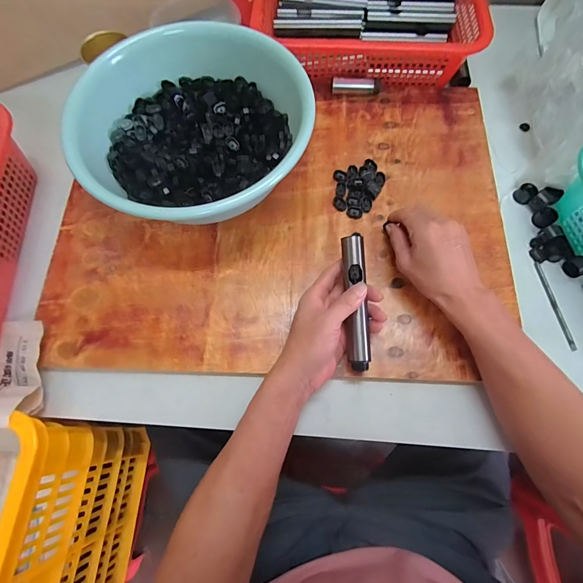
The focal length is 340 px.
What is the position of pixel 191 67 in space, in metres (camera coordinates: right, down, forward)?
(-0.142, -0.320, 0.488)

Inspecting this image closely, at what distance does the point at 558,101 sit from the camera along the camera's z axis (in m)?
0.455

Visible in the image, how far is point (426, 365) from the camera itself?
398 millimetres

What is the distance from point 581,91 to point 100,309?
661mm

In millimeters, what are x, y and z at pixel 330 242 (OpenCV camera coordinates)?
(52, -65, 451)

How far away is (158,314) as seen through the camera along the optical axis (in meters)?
0.416

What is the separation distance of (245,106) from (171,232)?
0.200 metres

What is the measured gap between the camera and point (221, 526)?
299 millimetres

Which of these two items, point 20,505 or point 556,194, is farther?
point 556,194

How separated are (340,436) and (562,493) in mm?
209

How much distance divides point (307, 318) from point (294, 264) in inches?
4.23

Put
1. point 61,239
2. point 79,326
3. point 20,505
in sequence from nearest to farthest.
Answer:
1. point 20,505
2. point 79,326
3. point 61,239

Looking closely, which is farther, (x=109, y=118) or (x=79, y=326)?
(x=109, y=118)

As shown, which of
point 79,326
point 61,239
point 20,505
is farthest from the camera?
point 61,239

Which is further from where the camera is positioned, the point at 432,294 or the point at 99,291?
the point at 99,291

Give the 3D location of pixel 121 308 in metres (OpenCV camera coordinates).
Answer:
(-0.208, 0.020, 0.415)

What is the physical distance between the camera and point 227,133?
462 millimetres

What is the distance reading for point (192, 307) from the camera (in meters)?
0.419

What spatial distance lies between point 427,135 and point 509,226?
0.583 ft

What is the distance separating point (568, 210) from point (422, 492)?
0.435m

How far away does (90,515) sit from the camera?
0.443 metres

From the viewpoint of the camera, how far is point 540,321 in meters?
0.448

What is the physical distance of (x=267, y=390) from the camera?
1.127ft
